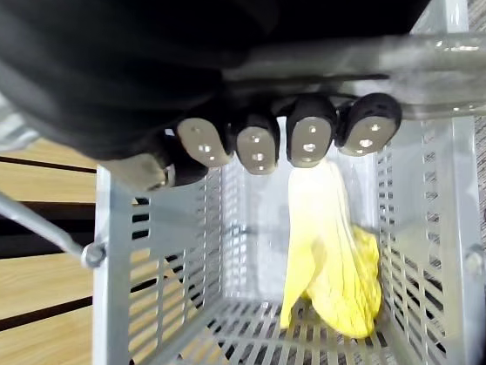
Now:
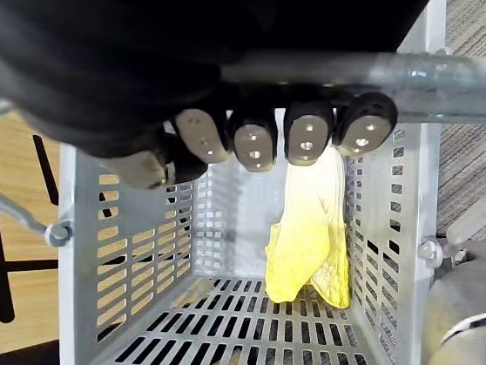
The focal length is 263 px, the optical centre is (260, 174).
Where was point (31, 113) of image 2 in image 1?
on the gripper
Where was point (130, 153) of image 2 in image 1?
on the gripper
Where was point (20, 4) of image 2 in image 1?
on the gripper
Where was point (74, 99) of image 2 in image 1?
on the gripper
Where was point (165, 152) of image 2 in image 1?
on the gripper
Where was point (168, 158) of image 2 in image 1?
on the gripper
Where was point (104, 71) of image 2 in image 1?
on the gripper
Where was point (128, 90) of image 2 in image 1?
on the gripper
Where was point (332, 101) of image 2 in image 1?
on the gripper
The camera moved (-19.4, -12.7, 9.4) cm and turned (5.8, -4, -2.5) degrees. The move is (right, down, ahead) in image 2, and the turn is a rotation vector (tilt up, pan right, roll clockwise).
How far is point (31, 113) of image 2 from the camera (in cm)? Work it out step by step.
Same point in image 1: it moves with the camera, so can't triangulate
Depth ≈ 5.5 cm
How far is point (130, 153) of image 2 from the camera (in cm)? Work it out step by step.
Same point in image 1: it moves with the camera, so can't triangulate
Depth ≈ 7.3 cm
